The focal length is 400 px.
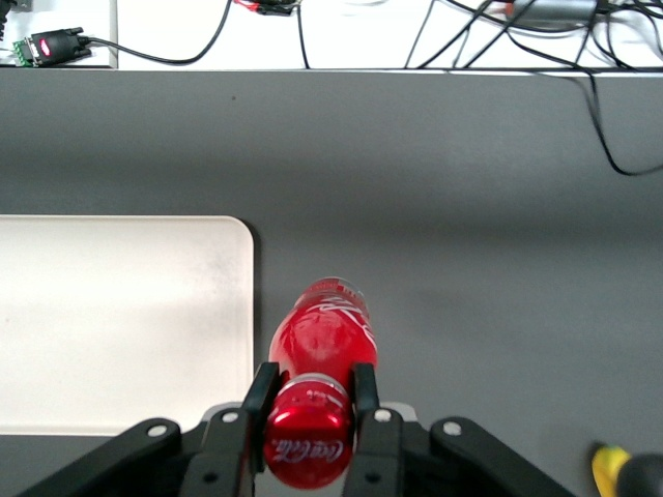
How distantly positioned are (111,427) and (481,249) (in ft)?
1.653

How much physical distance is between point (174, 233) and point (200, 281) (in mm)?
66

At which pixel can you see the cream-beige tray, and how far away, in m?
[114, 320], 0.486 m

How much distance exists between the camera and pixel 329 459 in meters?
0.113

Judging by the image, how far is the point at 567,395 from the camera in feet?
1.583

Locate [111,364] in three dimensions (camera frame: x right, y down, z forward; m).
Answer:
(-0.277, 0.143, 0.488)

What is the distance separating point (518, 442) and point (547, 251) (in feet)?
0.778

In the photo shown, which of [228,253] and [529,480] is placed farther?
[228,253]

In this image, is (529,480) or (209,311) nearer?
(529,480)

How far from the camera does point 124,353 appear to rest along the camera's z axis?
487 millimetres

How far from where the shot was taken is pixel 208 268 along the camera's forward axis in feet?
1.587

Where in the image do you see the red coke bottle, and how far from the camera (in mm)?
(320, 357), 149 mm

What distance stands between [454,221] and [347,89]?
20.3cm

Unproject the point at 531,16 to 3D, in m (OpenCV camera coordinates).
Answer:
(0.238, -0.283, 0.480)

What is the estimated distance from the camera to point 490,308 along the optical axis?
48.1 centimetres

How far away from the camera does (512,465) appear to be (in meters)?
0.087

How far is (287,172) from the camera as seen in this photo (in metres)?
0.480

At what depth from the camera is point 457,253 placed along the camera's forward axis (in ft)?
1.575
